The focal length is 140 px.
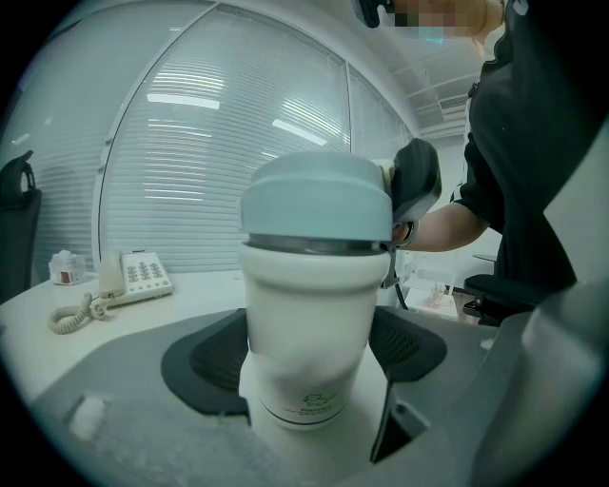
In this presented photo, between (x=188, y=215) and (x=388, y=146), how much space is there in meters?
1.571

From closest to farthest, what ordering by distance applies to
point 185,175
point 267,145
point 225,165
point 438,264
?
point 185,175, point 225,165, point 267,145, point 438,264

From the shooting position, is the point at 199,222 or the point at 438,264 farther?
the point at 438,264

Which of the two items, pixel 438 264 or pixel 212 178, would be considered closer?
pixel 212 178

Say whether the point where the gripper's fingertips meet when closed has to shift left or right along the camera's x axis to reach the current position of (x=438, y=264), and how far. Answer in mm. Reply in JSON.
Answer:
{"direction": "right", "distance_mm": 1369}

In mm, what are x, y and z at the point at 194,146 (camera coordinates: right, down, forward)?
(-391, -331, 368)

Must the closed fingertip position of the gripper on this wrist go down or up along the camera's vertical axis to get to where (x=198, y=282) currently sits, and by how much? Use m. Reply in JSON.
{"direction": "down", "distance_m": 0.063}

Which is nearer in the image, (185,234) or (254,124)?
(185,234)

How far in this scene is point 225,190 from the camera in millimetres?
456

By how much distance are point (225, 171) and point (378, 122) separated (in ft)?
4.438

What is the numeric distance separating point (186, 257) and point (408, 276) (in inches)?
73.19

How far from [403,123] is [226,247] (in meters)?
2.407

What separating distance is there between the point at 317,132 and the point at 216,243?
2.331ft

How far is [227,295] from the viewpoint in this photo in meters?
0.304

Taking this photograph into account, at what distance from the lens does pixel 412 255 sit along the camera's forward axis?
1380 millimetres

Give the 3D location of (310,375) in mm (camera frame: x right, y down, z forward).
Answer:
(2, 72, 61)

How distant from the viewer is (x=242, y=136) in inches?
17.88

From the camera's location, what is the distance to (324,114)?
2.148 ft

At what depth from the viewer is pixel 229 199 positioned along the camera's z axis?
1.531ft

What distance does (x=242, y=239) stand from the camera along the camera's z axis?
1.669 ft

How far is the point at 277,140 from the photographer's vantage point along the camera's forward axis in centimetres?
53.4

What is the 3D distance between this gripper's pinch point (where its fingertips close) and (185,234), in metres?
0.510

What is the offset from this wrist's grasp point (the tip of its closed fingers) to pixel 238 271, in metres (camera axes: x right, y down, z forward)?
(-0.258, 0.055, 0.378)

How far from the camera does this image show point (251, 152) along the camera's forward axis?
48.5cm

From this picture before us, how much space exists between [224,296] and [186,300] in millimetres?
83

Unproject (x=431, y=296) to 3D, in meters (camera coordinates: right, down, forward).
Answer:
(0.823, 0.361, 0.738)

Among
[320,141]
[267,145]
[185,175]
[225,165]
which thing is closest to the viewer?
[185,175]
